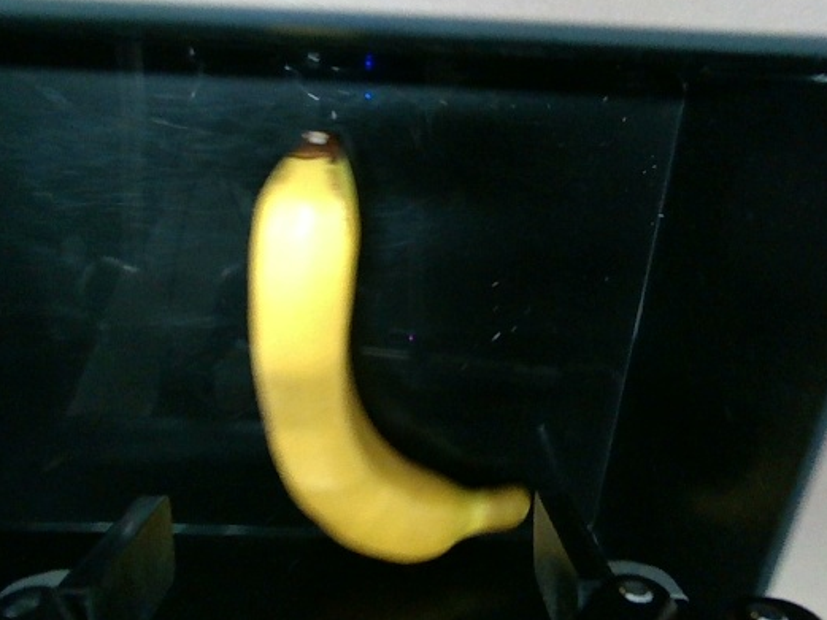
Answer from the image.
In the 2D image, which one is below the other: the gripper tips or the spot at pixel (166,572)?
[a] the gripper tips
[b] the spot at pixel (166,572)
b
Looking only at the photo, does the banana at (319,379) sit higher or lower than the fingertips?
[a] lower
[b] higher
b
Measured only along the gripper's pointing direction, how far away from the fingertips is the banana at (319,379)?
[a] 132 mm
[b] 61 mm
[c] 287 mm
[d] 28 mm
b
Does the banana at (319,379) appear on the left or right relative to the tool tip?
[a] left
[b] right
a
